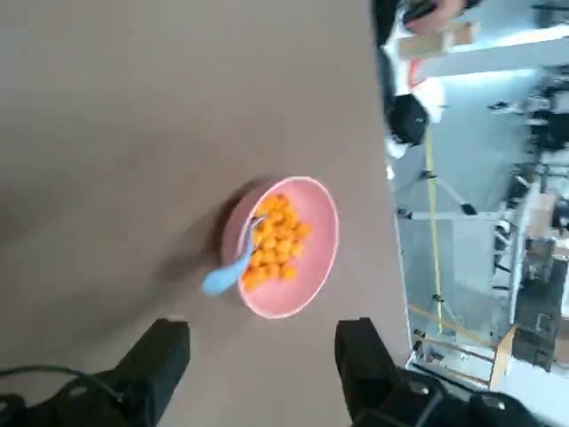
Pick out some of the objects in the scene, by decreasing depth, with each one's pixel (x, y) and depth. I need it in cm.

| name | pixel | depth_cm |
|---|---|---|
| orange food cube | [302, 230] | 37.6 |
| orange food cube | [297, 247] | 37.5 |
| orange food cube | [287, 271] | 36.6 |
| orange food cube | [282, 258] | 36.5 |
| orange food cube | [285, 245] | 36.1 |
| orange food cube | [289, 213] | 36.1 |
| orange food cube | [282, 232] | 36.0 |
| orange food cube | [272, 270] | 35.9 |
| orange food cube | [269, 255] | 35.5 |
| orange food cube | [283, 201] | 35.3 |
| orange food cube | [276, 216] | 35.2 |
| orange food cube | [258, 274] | 35.1 |
| orange food cube | [268, 243] | 34.8 |
| orange food cube | [271, 201] | 34.7 |
| pink bowl | [275, 299] | 34.6 |
| orange food cube | [256, 259] | 34.5 |
| orange food cube | [262, 210] | 34.2 |
| orange food cube | [250, 280] | 34.1 |
| orange food cube | [265, 229] | 33.9 |
| orange food cube | [257, 237] | 33.5 |

